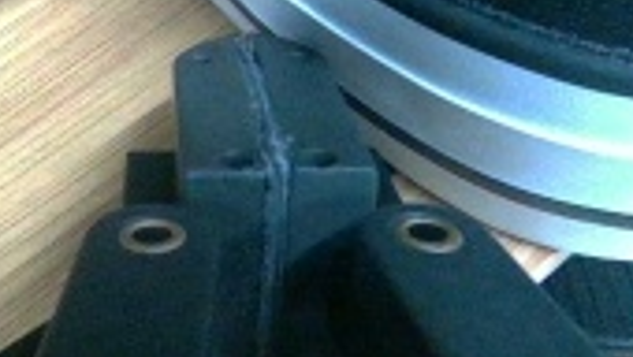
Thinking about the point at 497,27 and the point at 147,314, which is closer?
the point at 147,314

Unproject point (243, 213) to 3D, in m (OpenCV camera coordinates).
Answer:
(-0.007, 0.003, 0.080)

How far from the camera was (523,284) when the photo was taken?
70mm

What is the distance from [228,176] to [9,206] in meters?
0.050

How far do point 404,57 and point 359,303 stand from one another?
3.0 cm

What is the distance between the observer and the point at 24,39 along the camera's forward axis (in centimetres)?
12.6

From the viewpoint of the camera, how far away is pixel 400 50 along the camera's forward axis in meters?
0.092

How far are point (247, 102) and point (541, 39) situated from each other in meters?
0.037

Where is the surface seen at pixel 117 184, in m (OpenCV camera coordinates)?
(-0.029, 0.001, 0.114)

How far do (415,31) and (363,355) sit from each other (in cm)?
3.6

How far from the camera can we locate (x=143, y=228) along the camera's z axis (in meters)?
0.072

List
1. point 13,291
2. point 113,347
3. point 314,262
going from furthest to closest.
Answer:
point 13,291, point 314,262, point 113,347

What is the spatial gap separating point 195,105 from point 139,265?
2.6 cm

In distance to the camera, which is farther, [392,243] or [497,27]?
[497,27]

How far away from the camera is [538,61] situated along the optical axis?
10.0cm

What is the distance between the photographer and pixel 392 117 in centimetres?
9.7

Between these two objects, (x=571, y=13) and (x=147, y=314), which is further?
(x=571, y=13)

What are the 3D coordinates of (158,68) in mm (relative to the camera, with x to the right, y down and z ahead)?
(-25, -17, 123)

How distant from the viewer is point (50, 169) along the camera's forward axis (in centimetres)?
11.5

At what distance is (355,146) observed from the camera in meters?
0.082

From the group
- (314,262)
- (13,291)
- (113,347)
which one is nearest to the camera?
(113,347)

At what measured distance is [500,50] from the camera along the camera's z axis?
3.83 inches

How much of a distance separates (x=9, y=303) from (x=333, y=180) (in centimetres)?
5.3
